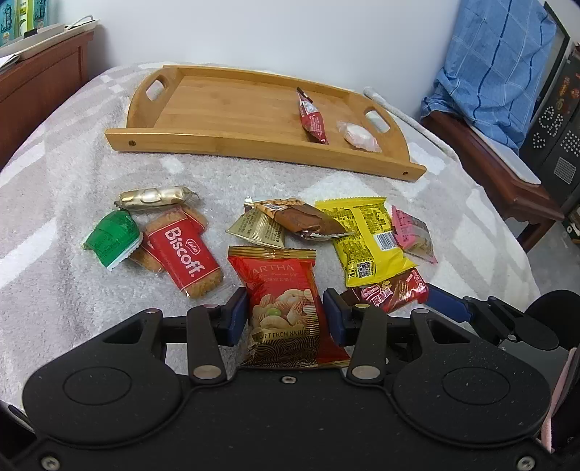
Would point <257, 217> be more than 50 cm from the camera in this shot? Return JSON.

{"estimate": false}

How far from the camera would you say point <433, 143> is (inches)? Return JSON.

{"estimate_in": 20.3}

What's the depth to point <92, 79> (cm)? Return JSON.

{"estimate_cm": 41.9}

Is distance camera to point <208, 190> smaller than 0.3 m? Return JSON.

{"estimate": true}

